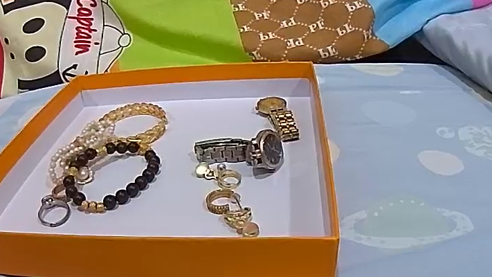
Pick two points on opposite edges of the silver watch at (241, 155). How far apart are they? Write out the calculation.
Actual size ≈ 5.2 cm
Opposite edges: (202, 162), (282, 148)
Apparent size = √((282 - 202)² + (162 - 148)²) = 81 px
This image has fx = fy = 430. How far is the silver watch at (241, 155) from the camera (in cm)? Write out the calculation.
Depth = focal length × actual size / apparent size = 430 × 5.2 / 81 = 27.6 cm
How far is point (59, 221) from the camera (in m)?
0.234
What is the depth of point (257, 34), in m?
0.435
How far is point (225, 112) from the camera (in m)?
0.327
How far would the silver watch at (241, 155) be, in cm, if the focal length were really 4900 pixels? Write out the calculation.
Depth = focal length × actual size / apparent size = 4900 × 5.2 / 81 = 314.6 cm
